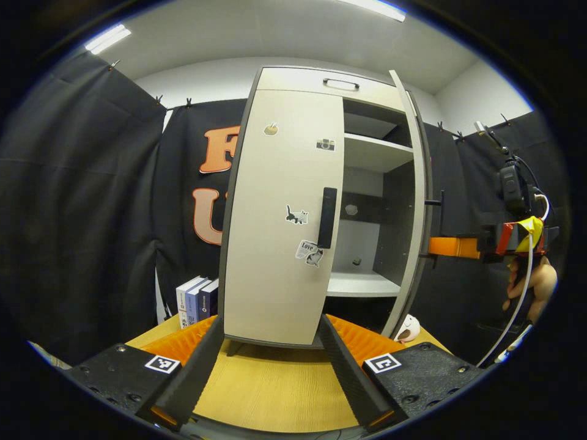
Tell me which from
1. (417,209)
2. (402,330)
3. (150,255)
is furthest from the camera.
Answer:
(150,255)

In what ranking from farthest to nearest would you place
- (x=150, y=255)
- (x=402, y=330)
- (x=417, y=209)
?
1. (x=150, y=255)
2. (x=402, y=330)
3. (x=417, y=209)

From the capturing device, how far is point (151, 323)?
0.799m

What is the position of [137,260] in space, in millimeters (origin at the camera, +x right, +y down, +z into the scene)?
(-829, 250, 785)

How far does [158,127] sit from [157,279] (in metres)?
1.068

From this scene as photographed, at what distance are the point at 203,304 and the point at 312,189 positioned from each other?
0.462 metres

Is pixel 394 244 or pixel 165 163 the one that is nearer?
pixel 394 244

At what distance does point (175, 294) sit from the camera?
93.2 centimetres

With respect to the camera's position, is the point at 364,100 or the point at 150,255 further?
the point at 150,255

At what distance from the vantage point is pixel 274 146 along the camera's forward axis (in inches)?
17.56

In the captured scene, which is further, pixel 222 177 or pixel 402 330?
pixel 222 177

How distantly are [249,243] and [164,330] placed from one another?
20.10 inches

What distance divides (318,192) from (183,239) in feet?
2.865

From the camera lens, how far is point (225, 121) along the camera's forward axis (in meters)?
0.947

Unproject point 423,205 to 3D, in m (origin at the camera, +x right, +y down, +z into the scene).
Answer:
(0.322, -0.041, 0.405)

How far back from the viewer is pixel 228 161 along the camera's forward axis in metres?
0.931

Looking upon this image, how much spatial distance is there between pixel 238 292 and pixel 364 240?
0.530 metres

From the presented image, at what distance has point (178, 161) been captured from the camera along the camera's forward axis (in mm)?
932

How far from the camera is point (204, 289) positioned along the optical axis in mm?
488

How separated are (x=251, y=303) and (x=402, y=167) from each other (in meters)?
0.667

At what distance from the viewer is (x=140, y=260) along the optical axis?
2.622ft

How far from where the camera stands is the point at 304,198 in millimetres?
446

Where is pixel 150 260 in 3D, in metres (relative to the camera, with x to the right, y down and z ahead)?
(-0.792, 0.256, 0.860)
